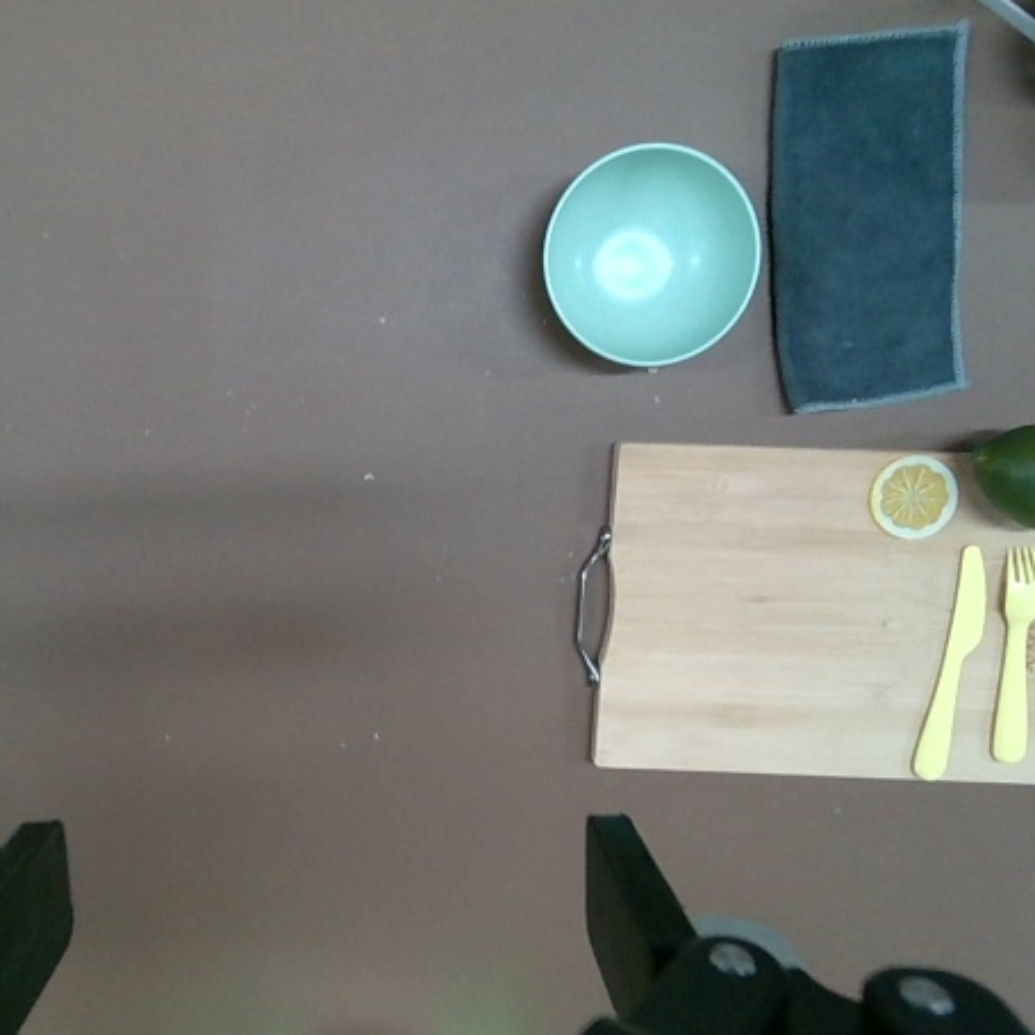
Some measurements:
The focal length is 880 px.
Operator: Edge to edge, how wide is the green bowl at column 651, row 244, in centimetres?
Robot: Looks like 13.1 cm.
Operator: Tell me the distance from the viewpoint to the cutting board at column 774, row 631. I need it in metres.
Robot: Looks like 0.621 m.
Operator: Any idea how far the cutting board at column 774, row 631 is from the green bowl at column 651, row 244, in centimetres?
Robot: Roughly 28.3 cm.
